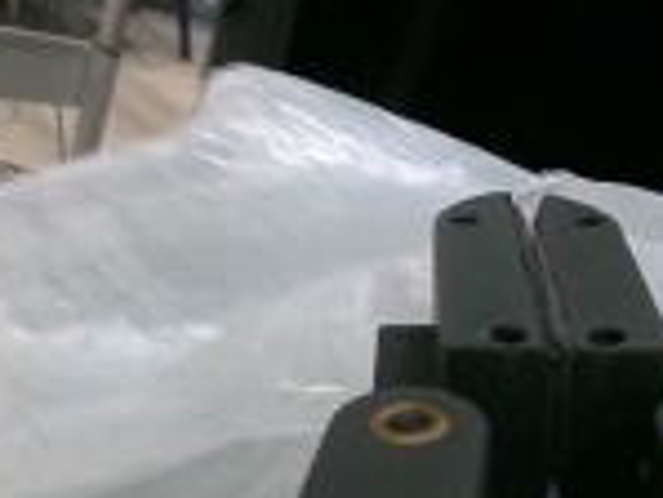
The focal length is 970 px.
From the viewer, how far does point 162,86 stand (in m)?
3.431

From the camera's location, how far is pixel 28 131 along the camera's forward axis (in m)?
2.628

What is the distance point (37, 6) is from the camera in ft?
10.578

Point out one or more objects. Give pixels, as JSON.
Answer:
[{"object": "film", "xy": [68, 326]}]

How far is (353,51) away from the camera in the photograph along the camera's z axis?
6.071ft

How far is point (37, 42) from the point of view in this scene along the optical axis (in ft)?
6.760

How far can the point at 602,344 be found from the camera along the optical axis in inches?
3.33

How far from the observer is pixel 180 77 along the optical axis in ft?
11.738

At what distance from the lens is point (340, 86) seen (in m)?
1.876
